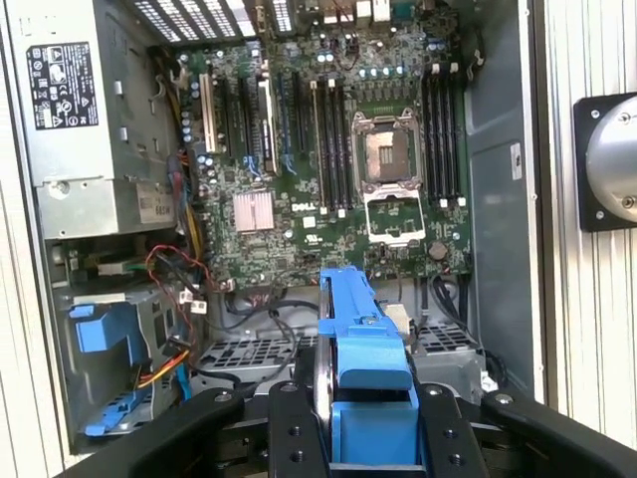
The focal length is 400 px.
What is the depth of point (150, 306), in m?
0.36
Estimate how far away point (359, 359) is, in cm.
10.5
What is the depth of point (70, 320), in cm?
34.2
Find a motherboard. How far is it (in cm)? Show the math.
Pixel: (323, 131)
Edges: (189, 154), (464, 136)
Apparent size = sqrt((464 - 189)^2 + (154 - 136)^2) = 276 px
Real size ≈ 31.9 cm
Depth = focal length * real size / apparent size = 400 * 31.9 / 276 = 46.2 cm
